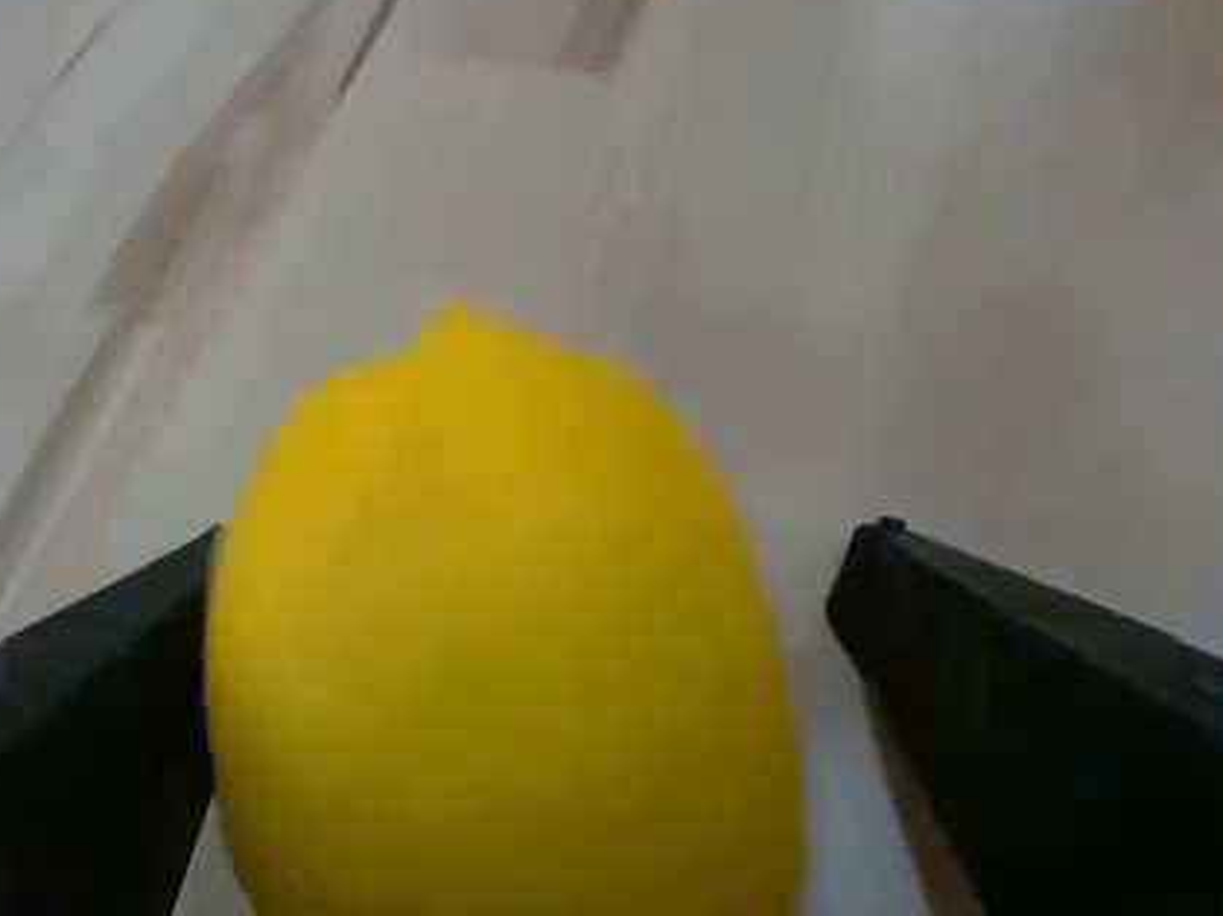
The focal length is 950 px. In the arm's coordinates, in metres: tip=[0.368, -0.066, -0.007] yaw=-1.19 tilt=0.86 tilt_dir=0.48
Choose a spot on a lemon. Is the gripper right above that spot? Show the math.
Lemon: pixel (497, 628)
Where the gripper would land: (562, 565)
Gap right in the image ≈ -0.004 m
Gap up in the image ≈ -0.017 m
Image right, in the arm's axes = (cos(yaw), sin(yaw)) = (cos(-1.19), sin(-1.19)) = (0.372, -0.928)
Image up, in the arm's axes = (-sin(yaw), cos(yaw)) = (0.928, 0.372)
Move = gap right × image right + gap up × image up = -0.004 × (0.372, -0.928) + (-0.017) × (0.928, 0.372) = (-0.017, -0.003) m
New position = tip + move = (0.368, -0.066) + (-0.017, -0.003) = (0.351, -0.069) m
Length of the move = √((-0.017)² + (-0.003)²) = 0.017 m
Lined up (within 0.02 m)? 0.017 < 0.02, so yes
